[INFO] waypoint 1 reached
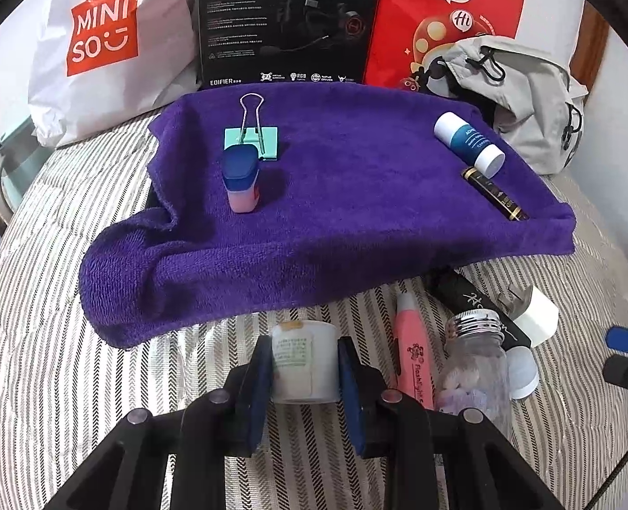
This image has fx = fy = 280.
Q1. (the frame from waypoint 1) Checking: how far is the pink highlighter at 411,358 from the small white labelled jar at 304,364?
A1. 5.3 cm

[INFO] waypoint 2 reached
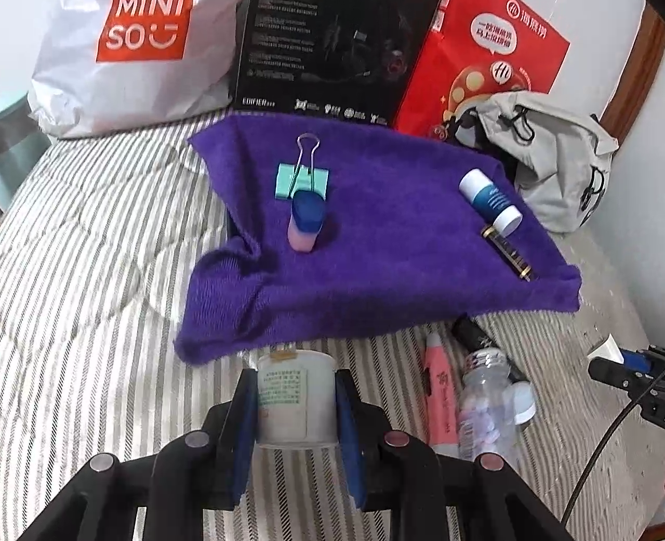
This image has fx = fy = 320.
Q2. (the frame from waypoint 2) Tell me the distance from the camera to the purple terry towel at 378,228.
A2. 26.3 cm

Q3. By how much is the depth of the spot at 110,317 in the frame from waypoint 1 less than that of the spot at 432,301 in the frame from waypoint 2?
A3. 10.0 cm

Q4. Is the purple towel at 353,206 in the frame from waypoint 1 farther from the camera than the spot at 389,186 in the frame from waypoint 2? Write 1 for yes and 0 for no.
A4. 0

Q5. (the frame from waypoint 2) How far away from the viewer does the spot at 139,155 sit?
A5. 25.9 cm

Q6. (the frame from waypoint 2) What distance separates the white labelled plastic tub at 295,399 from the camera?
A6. 9.5 cm

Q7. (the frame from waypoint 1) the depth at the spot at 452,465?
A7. 5.5 cm

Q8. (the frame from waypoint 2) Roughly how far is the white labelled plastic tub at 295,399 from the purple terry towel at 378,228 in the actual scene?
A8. 19.0 cm

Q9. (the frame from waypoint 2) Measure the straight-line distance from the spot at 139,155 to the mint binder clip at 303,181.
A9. 17.0 cm

